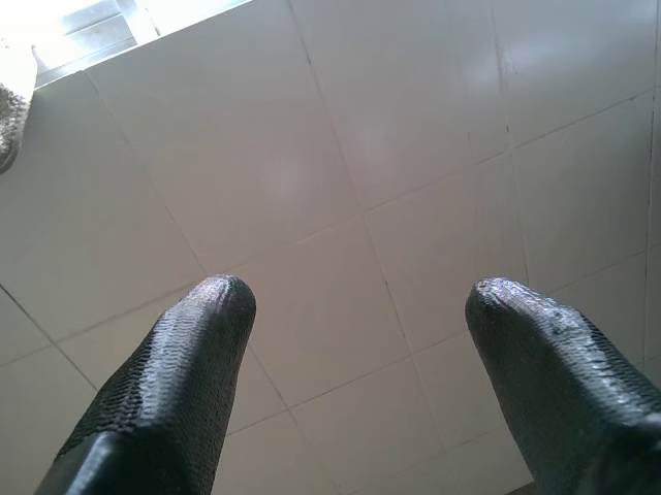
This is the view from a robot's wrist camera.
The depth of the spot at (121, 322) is 48.0 centimetres.
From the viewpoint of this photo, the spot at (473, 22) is 42.1 centimetres away.
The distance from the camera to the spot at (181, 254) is 45.8 centimetres.
